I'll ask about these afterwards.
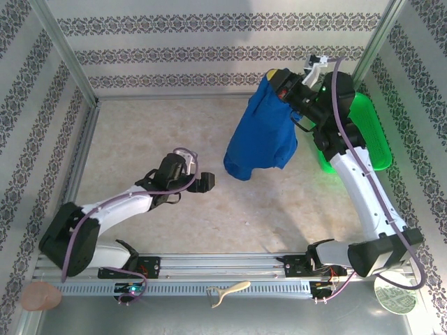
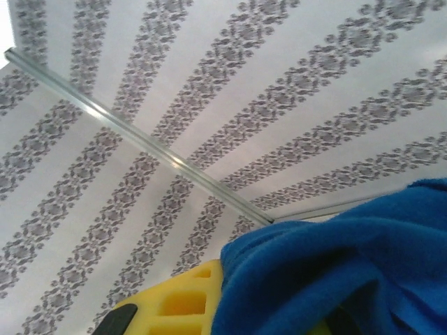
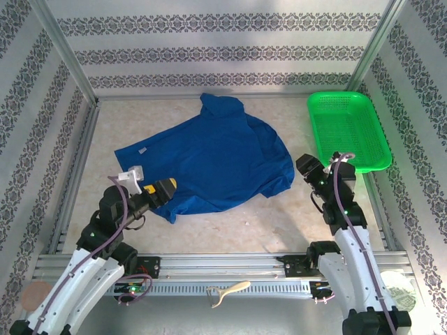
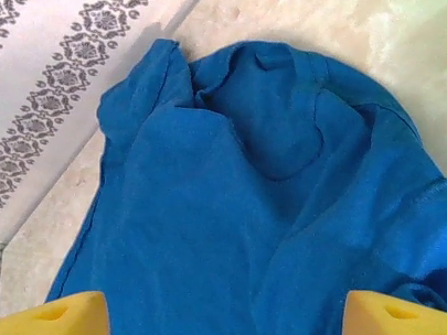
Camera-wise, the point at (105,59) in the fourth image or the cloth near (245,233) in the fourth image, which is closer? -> The cloth near (245,233) in the fourth image.
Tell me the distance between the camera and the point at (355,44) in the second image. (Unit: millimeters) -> 415 mm.
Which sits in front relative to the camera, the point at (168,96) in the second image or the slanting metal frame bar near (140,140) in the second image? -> The point at (168,96) in the second image.
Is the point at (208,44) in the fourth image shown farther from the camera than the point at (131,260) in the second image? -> No.
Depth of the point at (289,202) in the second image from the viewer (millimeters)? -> 872 mm.
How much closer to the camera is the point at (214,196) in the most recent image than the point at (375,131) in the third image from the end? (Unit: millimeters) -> 125 mm.
